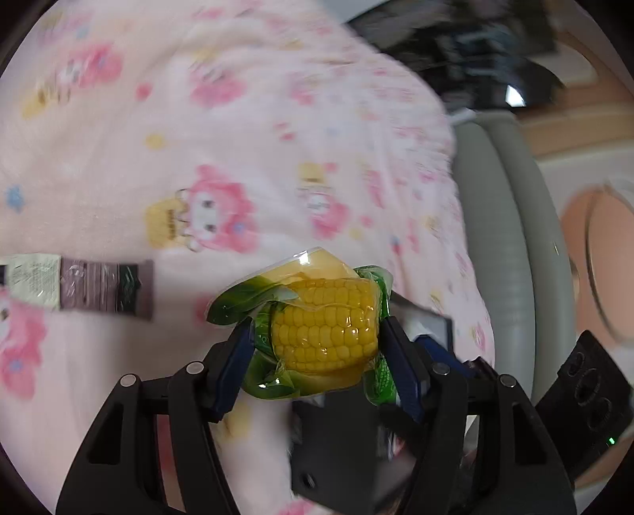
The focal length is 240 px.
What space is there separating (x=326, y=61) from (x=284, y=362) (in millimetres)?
576

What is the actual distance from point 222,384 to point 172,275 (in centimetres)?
12.1

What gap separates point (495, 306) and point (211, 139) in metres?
0.957

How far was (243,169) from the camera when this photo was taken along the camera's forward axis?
21.6 centimetres

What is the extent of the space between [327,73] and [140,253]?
0.489 m

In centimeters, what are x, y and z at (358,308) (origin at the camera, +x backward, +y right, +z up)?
(-10.2, 1.8, -2.1)

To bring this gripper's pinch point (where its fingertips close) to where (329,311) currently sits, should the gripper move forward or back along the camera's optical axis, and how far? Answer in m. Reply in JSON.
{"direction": "back", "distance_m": 0.028}

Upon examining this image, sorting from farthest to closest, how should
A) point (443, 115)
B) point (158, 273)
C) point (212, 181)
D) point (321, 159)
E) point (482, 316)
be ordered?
point (443, 115)
point (482, 316)
point (321, 159)
point (212, 181)
point (158, 273)

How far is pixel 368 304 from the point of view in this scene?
0.103m

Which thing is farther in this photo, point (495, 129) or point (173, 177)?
point (495, 129)

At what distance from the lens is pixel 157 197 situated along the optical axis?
152mm

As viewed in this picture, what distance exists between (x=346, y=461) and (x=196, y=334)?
0.207 metres

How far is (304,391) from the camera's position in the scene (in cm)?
10.5

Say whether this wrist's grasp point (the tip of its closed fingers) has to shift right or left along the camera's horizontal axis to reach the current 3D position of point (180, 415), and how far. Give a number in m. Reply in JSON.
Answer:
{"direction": "left", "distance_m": 0.037}

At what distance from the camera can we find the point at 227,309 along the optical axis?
11.6cm

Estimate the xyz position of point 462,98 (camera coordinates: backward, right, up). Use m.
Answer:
(-1.352, 1.160, 1.270)

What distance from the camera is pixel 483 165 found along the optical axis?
84.2 centimetres

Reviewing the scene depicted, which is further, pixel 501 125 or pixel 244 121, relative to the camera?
pixel 501 125

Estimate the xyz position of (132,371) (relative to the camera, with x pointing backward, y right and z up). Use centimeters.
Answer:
(-11.7, -12.6, -7.7)

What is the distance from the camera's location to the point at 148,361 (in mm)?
129

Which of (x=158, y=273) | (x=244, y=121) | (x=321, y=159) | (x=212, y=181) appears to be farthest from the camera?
(x=321, y=159)

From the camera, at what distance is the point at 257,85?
0.242m

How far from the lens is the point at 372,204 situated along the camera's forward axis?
0.402m

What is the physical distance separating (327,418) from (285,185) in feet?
0.813

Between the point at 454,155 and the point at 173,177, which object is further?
the point at 454,155

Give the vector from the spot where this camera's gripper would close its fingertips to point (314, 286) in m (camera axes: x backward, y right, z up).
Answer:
(0.018, 0.000, 0.022)

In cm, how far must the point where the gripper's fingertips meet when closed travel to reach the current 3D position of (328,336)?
3.2
